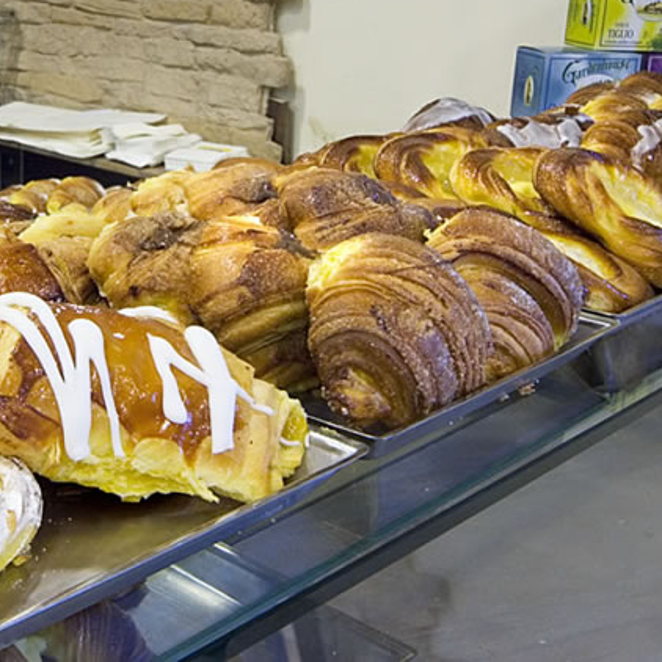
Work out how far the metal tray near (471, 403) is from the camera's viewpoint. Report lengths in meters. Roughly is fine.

0.9 m.

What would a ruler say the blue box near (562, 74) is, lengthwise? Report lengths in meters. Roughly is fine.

0.1 m.

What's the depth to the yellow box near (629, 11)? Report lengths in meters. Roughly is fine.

1.5 m.

